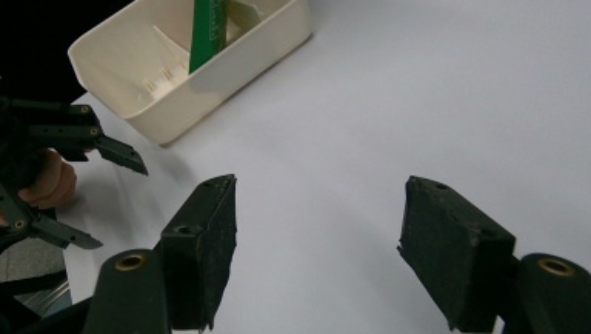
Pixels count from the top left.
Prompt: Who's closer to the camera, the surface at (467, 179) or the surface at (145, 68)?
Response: surface at (467, 179)

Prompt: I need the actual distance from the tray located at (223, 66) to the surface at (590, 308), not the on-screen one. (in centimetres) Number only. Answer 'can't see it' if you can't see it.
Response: 31.3

